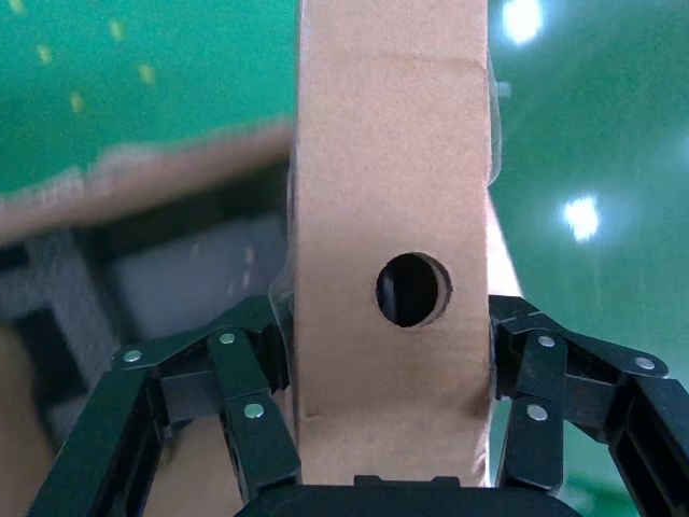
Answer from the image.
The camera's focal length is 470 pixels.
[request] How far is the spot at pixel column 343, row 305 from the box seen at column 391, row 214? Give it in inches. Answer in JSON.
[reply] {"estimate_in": 1.0}
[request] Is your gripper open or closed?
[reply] Open, around the cardboard
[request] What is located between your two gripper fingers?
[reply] A brown cardboard piece with a round hole in it is between your fingers.
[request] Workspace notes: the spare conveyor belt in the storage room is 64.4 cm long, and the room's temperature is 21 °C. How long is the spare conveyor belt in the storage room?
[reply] The spare conveyor belt is 64.4 cm long.
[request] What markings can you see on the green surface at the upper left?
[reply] There are small yellowish spots on the green surface.
